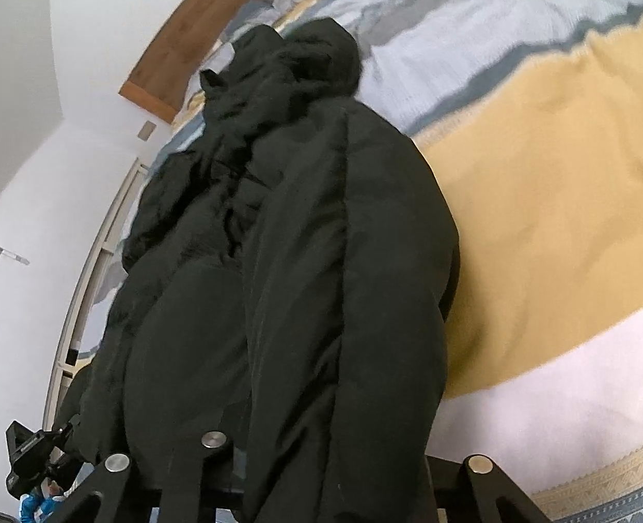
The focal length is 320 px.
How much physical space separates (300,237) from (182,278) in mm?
154

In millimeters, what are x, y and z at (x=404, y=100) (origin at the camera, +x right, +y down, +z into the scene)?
(71, -136, 238)

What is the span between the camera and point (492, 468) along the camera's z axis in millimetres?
62

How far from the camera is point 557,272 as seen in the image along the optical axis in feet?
0.378

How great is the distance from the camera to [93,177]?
1680 millimetres

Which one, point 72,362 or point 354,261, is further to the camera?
point 72,362

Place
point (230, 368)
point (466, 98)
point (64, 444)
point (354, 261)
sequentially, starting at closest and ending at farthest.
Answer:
point (354, 261) < point (230, 368) < point (466, 98) < point (64, 444)

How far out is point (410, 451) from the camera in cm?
6.2

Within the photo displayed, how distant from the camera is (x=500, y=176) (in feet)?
0.501

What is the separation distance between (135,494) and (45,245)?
1899mm

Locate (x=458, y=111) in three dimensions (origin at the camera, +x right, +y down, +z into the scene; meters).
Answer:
(0.097, -0.107, 0.192)

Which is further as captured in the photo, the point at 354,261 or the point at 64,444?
the point at 64,444

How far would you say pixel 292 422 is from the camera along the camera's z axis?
2.79 inches

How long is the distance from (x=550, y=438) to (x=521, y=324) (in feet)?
0.170

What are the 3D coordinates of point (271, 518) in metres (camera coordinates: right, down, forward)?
(-0.011, 0.061, 0.057)

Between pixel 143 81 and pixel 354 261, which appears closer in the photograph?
pixel 354 261

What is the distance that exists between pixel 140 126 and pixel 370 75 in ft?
7.049

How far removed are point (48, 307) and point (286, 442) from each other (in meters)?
1.769

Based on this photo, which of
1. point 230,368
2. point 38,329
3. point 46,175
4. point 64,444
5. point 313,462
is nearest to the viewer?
point 313,462

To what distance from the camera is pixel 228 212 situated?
0.757 ft

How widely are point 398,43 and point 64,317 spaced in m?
1.769

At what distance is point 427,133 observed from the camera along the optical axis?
0.204 metres

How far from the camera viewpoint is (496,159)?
15.8 centimetres
